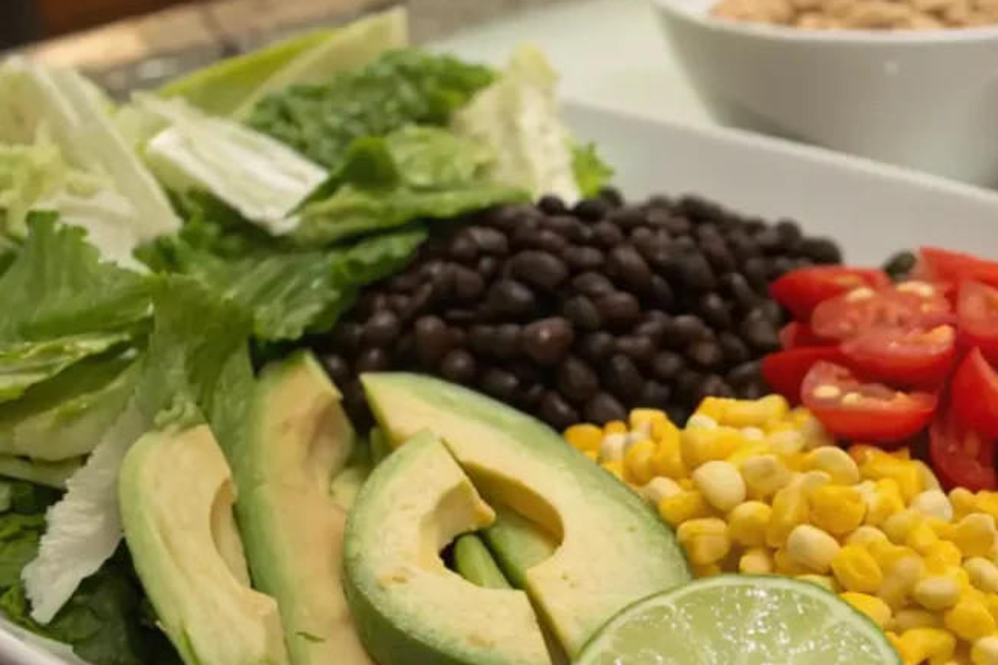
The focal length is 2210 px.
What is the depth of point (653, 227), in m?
0.538
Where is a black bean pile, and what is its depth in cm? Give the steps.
Location: (580, 308)
Edges: (316, 345), (834, 261)
Size in pixels = √((834 − 316)² + (345 − 261)²) = 525 px
Real size ≈ 12.3 cm
Depth = focal length × real size / size in pixels = 2210 × 12.3 / 525 = 51.8 cm
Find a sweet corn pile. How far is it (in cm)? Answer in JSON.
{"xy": [882, 555], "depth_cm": 44.1}
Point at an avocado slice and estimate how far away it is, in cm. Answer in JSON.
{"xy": [324, 639], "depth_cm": 42.5}
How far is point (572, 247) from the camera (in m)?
0.526
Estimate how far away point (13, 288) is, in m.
0.496
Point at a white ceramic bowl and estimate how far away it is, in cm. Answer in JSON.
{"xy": [899, 71], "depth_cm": 58.6}
